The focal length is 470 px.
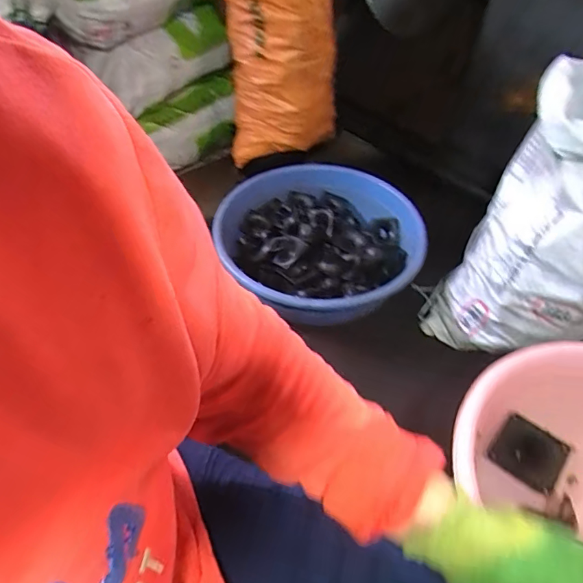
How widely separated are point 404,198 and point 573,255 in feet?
2.171

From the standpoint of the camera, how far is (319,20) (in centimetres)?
147.8

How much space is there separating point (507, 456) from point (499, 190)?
77.1 centimetres

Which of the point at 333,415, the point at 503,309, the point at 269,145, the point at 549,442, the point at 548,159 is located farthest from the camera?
the point at 269,145

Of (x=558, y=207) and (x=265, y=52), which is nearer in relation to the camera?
(x=558, y=207)

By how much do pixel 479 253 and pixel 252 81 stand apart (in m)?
0.940

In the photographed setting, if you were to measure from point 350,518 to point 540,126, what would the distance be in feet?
3.391

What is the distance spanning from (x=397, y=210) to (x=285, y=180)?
15.87 inches

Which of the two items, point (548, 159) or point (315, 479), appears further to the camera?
point (548, 159)

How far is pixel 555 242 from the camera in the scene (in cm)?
105.3

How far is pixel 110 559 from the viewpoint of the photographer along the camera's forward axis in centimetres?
16.7

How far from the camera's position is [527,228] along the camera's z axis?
3.599 ft

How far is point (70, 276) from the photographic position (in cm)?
15.0

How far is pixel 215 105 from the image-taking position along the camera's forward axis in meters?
1.973

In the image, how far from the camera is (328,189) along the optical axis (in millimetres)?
1654

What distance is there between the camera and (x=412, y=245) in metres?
1.642

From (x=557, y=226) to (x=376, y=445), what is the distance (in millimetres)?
923

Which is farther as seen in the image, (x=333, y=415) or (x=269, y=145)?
(x=269, y=145)

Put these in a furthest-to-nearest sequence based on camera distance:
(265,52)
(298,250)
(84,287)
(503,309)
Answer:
1. (265,52)
2. (298,250)
3. (503,309)
4. (84,287)

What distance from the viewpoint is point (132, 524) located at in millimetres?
178

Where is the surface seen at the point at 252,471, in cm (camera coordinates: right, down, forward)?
(-3.7, 17.1, 44.7)

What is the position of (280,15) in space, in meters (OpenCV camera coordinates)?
(-0.034, -0.832, 1.415)

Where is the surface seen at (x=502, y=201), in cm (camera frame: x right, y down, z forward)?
(54.3, -23.0, 120.9)
